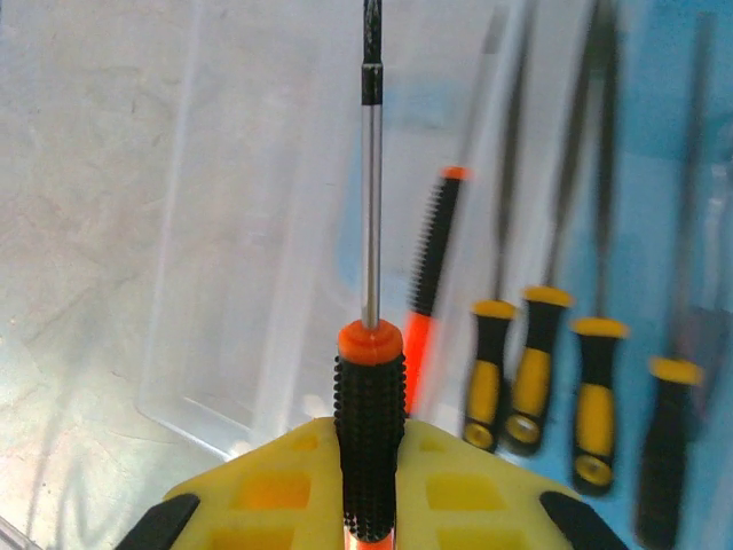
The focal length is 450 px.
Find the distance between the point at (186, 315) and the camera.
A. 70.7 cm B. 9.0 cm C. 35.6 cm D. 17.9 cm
C.
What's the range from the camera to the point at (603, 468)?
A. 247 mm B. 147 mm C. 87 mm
B.
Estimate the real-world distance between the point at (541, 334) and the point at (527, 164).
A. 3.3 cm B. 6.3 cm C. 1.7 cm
B.
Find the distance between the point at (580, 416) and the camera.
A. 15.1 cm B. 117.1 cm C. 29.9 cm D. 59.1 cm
A.
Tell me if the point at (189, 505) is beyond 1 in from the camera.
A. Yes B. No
A.
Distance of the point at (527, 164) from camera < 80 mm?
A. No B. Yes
A.
